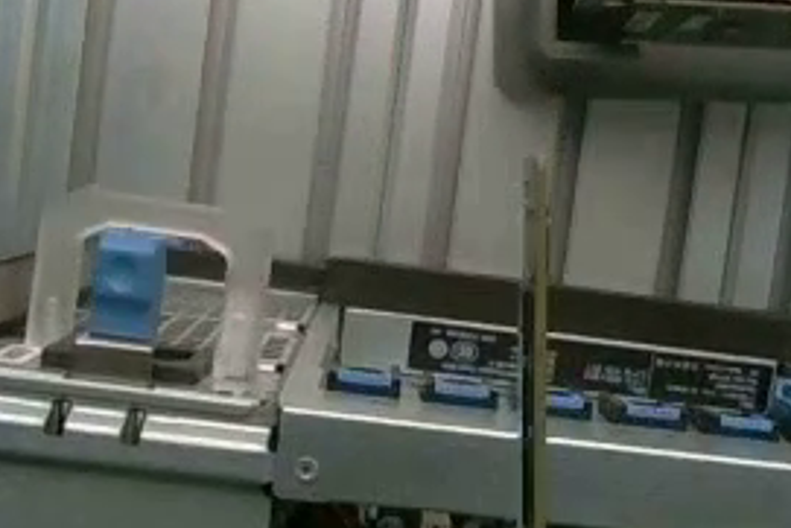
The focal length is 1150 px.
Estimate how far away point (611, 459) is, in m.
0.220
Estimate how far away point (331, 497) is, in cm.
21.8
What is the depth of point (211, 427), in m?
0.219
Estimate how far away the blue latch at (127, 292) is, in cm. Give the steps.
Real size ≈ 2.2 cm
Edges: (123, 339), (133, 228)
Size in the image = sqrt((133 - 123)^2 + (339 - 228)^2) = 111 px
Depth = focal length * real size / size in the image = 1150 * 2.2 / 111 = 22.8 cm
